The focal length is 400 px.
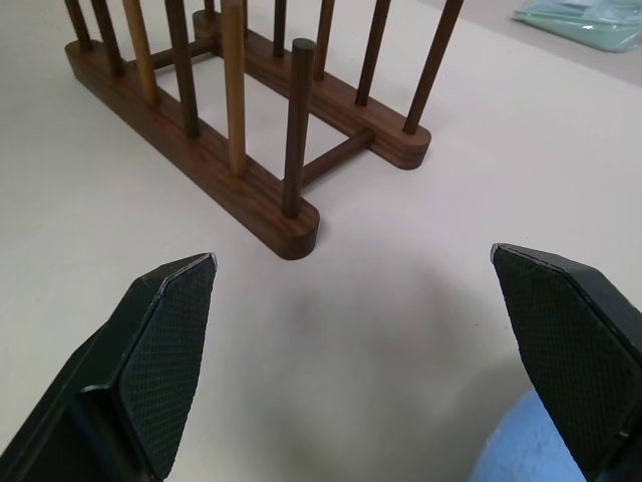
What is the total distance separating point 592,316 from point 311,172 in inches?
6.61

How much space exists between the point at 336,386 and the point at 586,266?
100mm

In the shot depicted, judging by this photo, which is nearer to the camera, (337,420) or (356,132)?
(337,420)

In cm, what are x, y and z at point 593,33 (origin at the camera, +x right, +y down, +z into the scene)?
(29.2, -21.8, 41.2)

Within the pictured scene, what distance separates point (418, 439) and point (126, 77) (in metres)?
0.25

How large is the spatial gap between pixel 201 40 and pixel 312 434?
284mm

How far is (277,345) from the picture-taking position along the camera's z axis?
0.520 ft

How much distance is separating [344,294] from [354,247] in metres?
0.03

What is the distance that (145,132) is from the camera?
0.23m

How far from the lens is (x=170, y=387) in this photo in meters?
0.07

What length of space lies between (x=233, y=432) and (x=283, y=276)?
2.76 inches

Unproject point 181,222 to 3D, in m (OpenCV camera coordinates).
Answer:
(-0.068, -0.009, 0.200)

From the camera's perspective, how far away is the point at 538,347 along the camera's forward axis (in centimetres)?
8.2

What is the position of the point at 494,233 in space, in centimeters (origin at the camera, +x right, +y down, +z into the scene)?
(9.5, -0.4, 21.1)

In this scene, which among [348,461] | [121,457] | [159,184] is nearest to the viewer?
[121,457]

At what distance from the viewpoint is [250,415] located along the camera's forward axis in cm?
13.9

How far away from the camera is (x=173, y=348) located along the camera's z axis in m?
0.07

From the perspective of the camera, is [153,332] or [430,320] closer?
[153,332]

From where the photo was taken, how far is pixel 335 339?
163mm

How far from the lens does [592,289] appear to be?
2.74 inches

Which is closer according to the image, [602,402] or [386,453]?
[602,402]

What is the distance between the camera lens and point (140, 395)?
0.06m

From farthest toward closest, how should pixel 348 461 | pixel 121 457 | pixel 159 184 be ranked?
pixel 159 184, pixel 348 461, pixel 121 457
